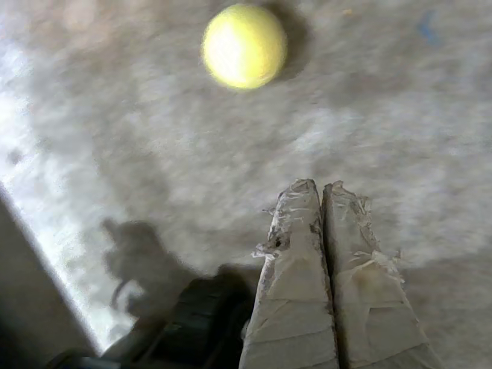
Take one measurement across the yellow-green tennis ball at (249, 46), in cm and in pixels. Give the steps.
Physical size: about 6.8 cm
Opposite edges: (203, 38), (285, 54)
Size in the image = sqrt((285 - 203)^2 + (54 - 38)^2) = 84 px
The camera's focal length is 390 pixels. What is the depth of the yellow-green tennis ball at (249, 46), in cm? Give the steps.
Depth = focal length * physical size / size in the image = 390 * 6.8 / 84 = 31.6 cm
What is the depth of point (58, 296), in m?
0.693
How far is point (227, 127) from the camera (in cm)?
40.9
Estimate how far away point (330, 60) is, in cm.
34.4
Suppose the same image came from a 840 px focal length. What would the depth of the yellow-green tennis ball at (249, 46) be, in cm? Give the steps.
Depth = focal length * physical size / size in the image = 840 * 6.8 / 84 = 68.0 cm
